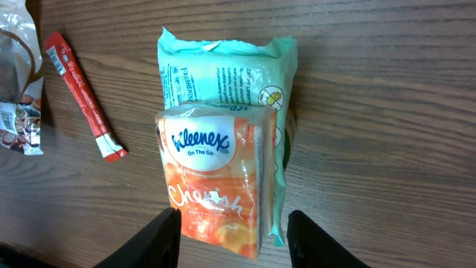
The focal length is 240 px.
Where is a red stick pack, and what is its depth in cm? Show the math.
Position in the image: (58, 49)
Edge pixels: (50, 36), (117, 159)
Size in the image = sqrt((117 - 50)^2 + (159 - 36)^2) = 140 px
True size ≈ 15.8 cm
Depth = focal length * true size / size in the image = 240 * 15.8 / 140 = 27.1 cm
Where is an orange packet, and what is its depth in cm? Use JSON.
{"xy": [216, 136], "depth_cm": 10.0}
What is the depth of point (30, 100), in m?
0.294
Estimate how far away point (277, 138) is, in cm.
11.9
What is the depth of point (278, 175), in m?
0.130
